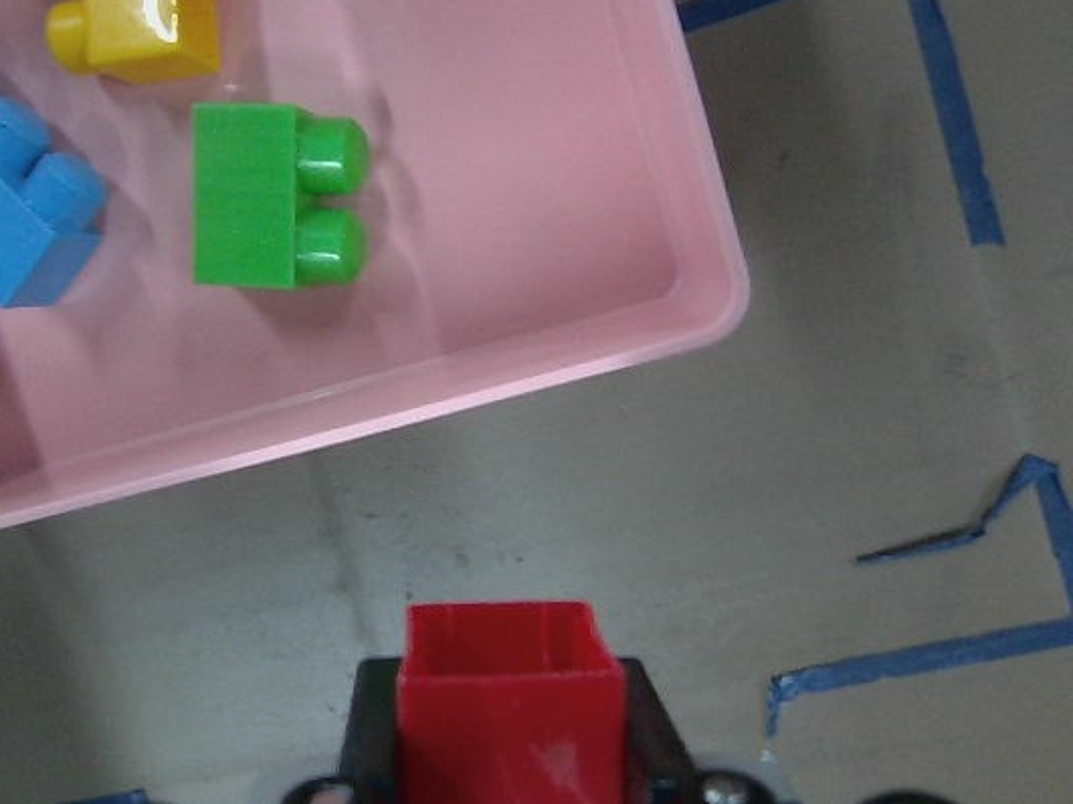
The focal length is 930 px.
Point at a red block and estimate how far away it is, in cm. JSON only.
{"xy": [510, 704], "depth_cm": 12.5}
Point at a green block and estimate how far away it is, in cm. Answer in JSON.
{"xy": [267, 158], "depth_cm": 32.5}
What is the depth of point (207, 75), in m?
0.36
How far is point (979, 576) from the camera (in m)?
0.33
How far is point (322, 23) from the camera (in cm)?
34.8
